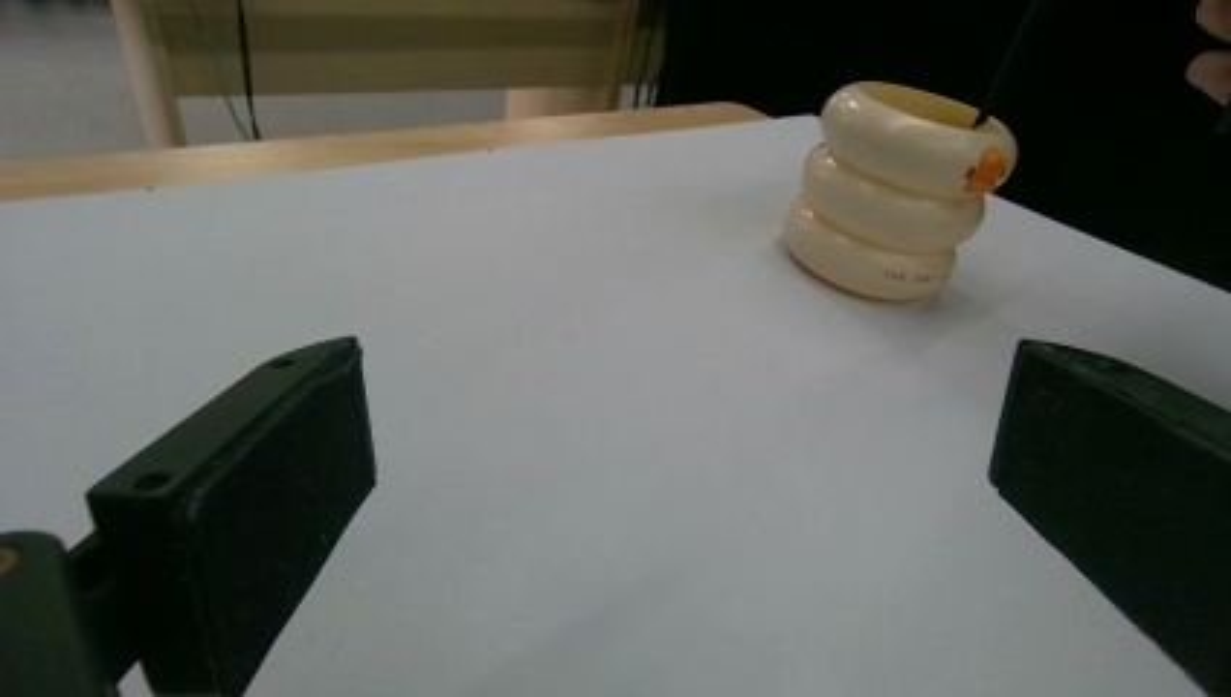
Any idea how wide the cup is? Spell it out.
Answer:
Ten centimetres
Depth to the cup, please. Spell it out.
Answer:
Thirty-one centimetres
